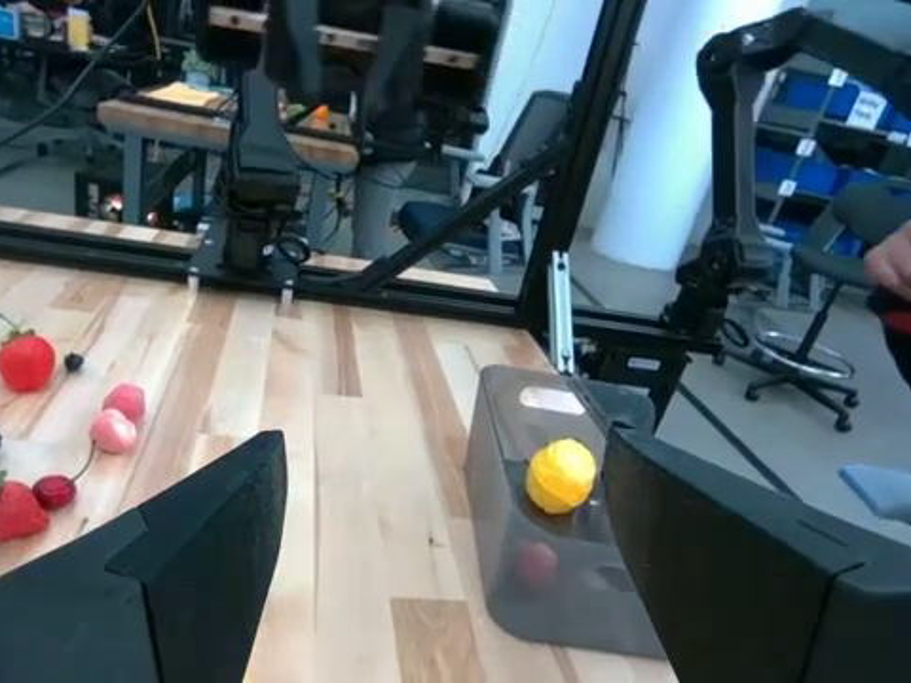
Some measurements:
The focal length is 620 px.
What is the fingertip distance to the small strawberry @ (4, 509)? Distance is 318 millimeters.
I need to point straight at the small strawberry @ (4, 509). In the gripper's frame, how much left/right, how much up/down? Go 218 millimeters to the left and 141 millimeters down.
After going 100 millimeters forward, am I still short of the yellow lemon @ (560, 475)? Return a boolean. True
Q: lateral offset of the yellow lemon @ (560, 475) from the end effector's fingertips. About 114 millimeters to the right.
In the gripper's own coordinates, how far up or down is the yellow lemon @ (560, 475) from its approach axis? For the arm to point straight at the yellow lemon @ (560, 475), its up/down shift in gripper coordinates is 179 millimeters down.
